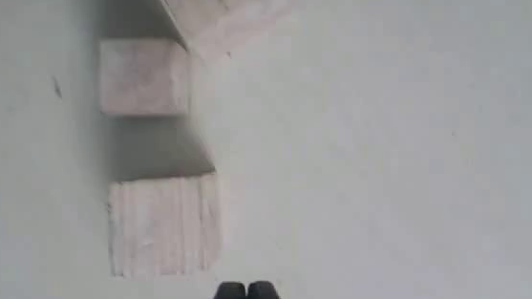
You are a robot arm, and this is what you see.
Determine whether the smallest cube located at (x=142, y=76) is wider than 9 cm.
no
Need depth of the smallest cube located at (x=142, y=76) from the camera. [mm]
~241 mm
